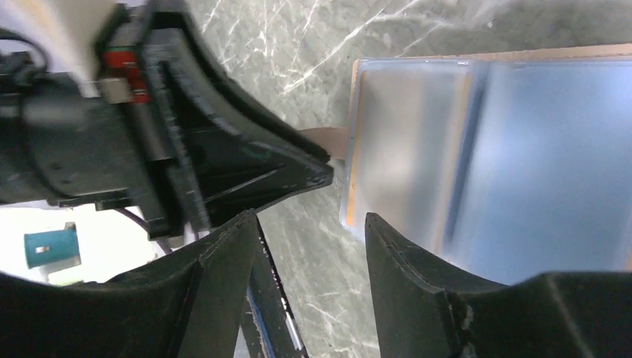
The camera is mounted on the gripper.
Measure the spot at (118,108) to the spot at (209,341), straight line. (in inches) Just the number.
4
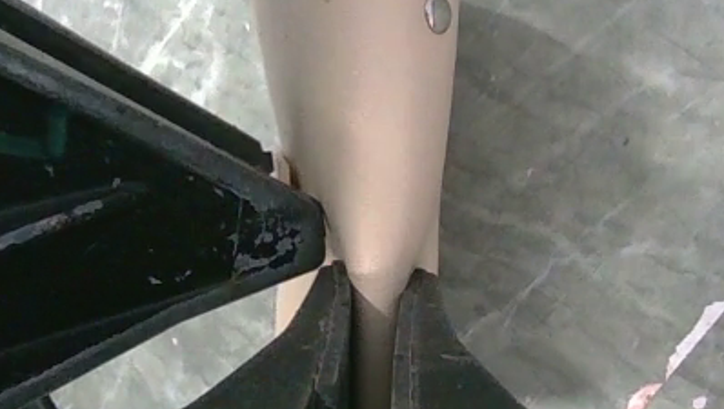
Measure the spot at (386,35) to the spot at (44,117), straight line. (in inches) Just the number.
2
